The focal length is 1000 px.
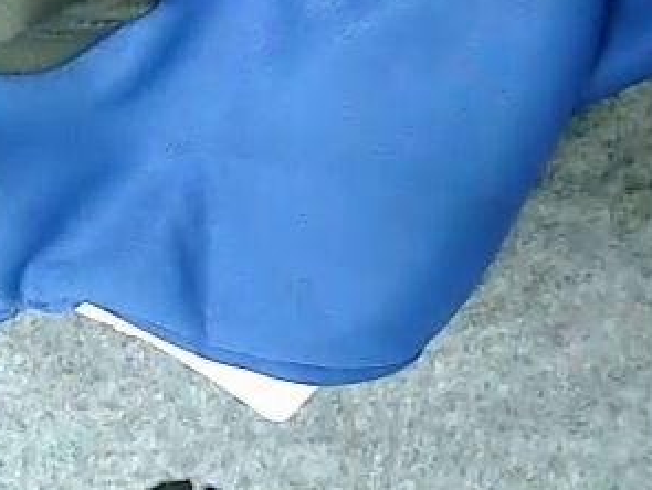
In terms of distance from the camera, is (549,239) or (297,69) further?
(549,239)

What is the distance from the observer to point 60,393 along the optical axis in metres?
0.24

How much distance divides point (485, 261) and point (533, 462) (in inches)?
2.26

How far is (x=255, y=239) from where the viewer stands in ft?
0.68

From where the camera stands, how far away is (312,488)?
0.24m

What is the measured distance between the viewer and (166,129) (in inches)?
8.04

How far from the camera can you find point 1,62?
18.7 centimetres

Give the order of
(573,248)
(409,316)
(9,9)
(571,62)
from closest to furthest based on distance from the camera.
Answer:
(9,9) < (571,62) < (409,316) < (573,248)

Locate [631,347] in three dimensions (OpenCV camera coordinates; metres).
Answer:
(0.071, 0.024, 0.237)

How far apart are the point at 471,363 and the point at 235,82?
0.09 metres

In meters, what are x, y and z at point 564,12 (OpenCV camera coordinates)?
(0.041, -0.040, 0.183)

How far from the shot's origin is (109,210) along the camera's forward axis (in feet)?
0.67

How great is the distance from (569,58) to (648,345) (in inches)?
3.15

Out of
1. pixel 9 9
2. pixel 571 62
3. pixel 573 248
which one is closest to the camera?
pixel 9 9

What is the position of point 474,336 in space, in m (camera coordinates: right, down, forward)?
(0.035, 0.022, 0.239)

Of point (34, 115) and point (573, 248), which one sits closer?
point (34, 115)

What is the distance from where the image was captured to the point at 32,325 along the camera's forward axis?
9.66 inches

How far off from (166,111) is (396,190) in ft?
0.16

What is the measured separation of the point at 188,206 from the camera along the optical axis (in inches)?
8.11

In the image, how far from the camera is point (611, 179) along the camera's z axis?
236 millimetres

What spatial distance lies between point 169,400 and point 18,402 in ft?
0.13
